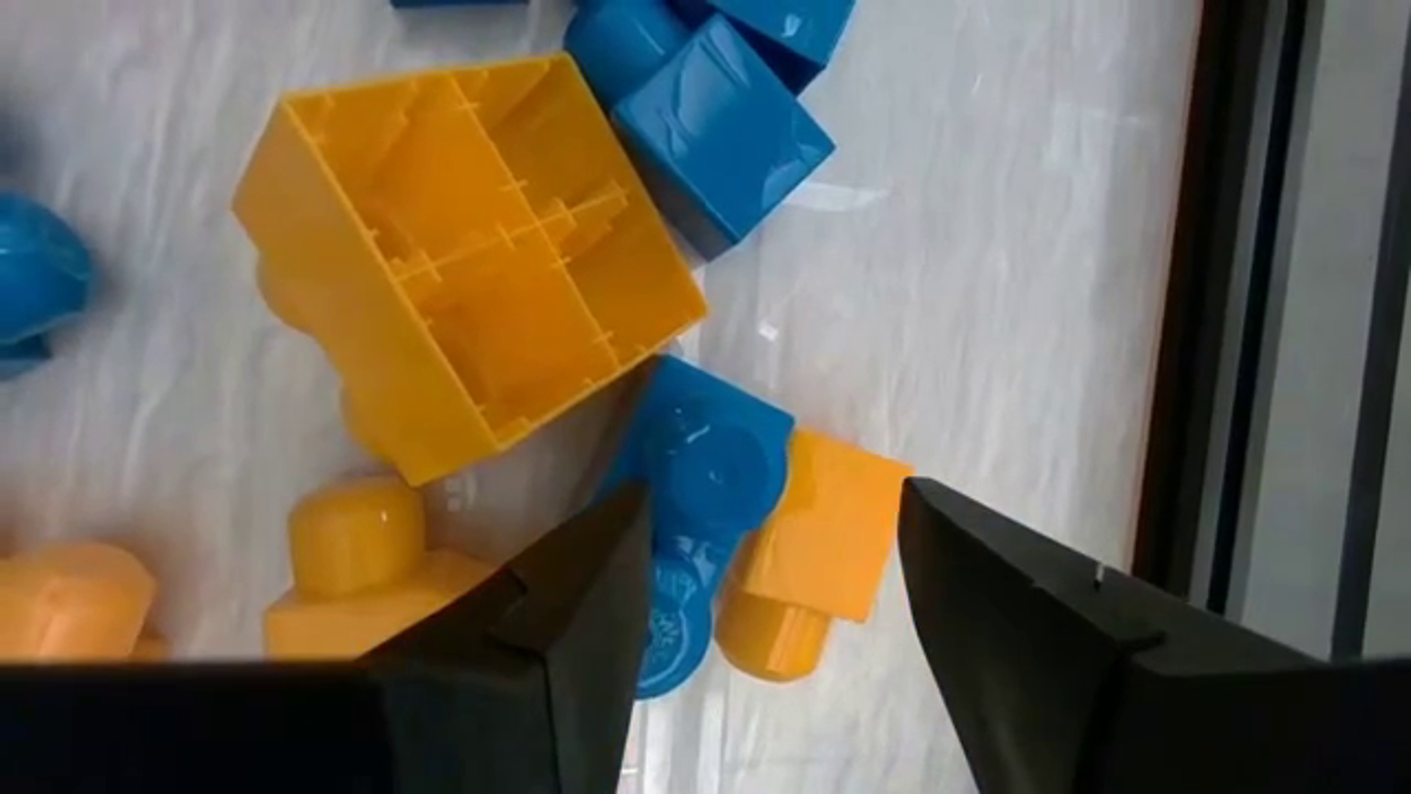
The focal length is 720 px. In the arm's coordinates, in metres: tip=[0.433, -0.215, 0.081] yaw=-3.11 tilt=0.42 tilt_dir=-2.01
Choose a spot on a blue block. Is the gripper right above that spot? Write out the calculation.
Blue block: at (704, 497)
Where the gripper would land: (730, 498)
Offset right in the picture: about -0.004 m
Offset up in the picture: about 0.001 m
Picture right, in the arm's axes = (cos(yaw), sin(yaw)) = (cos(-3.11), sin(-3.11)) = (-1.000, -0.032)
Picture up, in the arm's axes = (-sin(yaw), cos(yaw)) = (0.032, -1.000)
Move = offset right * picture right + offset up * picture up = -0.004 * (-1.000, -0.032) + 0.001 * (0.032, -1.000) = (0.004, -0.001) m
Goal = tip + move = (0.433, -0.215) + (0.004, -0.001) = (0.437, -0.216) m
Distance to move = sqrt(0.004^2 + (-0.001)^2) = 0.004 m
Lined up (within 0.02 m)? 0.004 < 0.02, so yes
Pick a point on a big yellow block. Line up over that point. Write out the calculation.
Big yellow block: at (461, 243)
Where the gripper would land: (730, 498)
Offset right in the picture: about -0.049 m
Offset up in the picture: about 0.047 m
Picture right, in the arm's axes = (cos(yaw), sin(yaw)) = (cos(-3.11), sin(-3.11)) = (-1.000, -0.032)
Picture up, in the arm's axes = (-sin(yaw), cos(yaw)) = (0.032, -1.000)
Move = offset right * picture right + offset up * picture up = -0.049 * (-1.000, -0.032) + 0.047 * (0.032, -1.000) = (0.051, -0.045) m
Goal = tip + move = (0.433, -0.215) + (0.051, -0.045) = (0.484, -0.260) m
Distance to move = sqrt(0.051^2 + (-0.045)^2) = 0.068 m
Lined up before the move (within 0.02 m)? 0.068 >= 0.02, so no
